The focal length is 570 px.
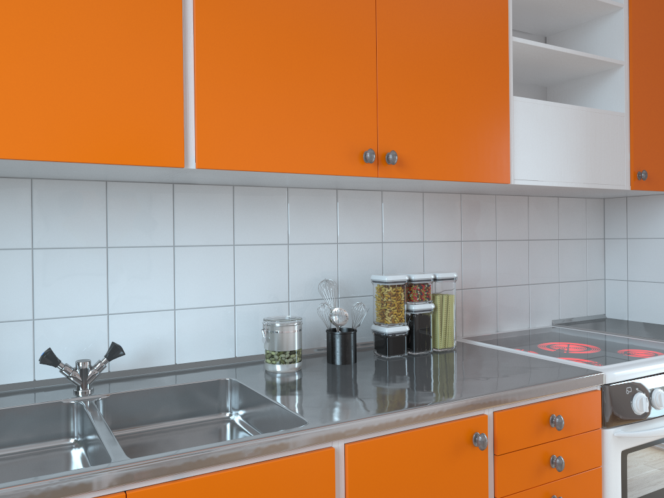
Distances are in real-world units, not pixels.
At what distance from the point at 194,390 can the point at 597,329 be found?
1.65 metres

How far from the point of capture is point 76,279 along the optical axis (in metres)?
1.56

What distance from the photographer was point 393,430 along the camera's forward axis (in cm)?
126

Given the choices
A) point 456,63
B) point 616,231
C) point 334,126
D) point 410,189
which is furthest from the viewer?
point 616,231

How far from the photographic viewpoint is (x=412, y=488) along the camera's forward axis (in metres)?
1.27

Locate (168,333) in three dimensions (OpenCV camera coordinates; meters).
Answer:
(-0.43, 0.27, 1.68)

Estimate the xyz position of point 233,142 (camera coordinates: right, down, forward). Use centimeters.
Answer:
(-20, -24, 140)

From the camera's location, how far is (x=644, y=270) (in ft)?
8.15

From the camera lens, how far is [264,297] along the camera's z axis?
5.99 feet

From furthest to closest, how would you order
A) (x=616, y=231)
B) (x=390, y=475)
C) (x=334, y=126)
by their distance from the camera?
(x=616, y=231), (x=334, y=126), (x=390, y=475)

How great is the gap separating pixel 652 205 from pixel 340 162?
1.64 m

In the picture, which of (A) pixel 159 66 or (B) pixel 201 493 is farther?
(A) pixel 159 66

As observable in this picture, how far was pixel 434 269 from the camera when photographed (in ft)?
7.09

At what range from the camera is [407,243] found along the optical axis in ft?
6.90

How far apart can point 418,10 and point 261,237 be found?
825 millimetres

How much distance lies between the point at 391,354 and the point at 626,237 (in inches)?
55.7

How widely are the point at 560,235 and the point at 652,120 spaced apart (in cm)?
57

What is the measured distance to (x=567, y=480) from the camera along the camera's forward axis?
152 cm

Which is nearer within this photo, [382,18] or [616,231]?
[382,18]

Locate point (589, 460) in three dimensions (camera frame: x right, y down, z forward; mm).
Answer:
(746, 591, 1558)

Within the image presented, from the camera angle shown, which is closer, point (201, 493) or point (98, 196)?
point (201, 493)

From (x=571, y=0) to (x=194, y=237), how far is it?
1.59m

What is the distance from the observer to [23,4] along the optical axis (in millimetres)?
1177
